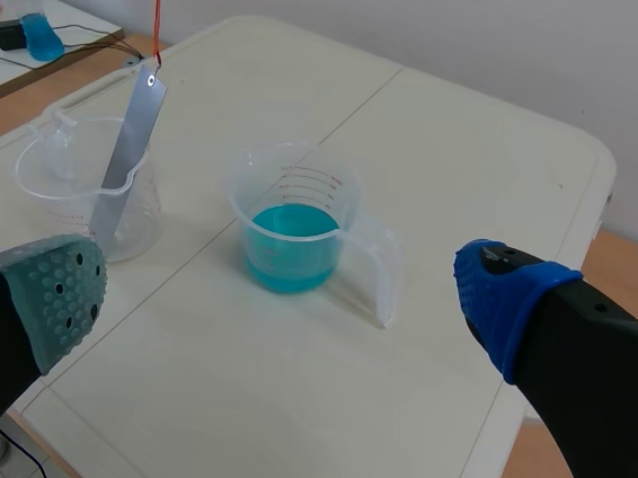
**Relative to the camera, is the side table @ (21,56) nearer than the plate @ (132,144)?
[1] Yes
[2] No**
2

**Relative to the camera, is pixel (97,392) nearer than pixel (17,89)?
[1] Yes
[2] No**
1

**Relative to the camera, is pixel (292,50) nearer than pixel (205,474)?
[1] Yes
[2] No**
2

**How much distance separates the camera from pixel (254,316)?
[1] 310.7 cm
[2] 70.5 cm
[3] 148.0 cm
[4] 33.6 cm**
4

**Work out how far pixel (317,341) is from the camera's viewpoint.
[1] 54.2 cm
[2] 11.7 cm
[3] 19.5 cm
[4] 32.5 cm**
4

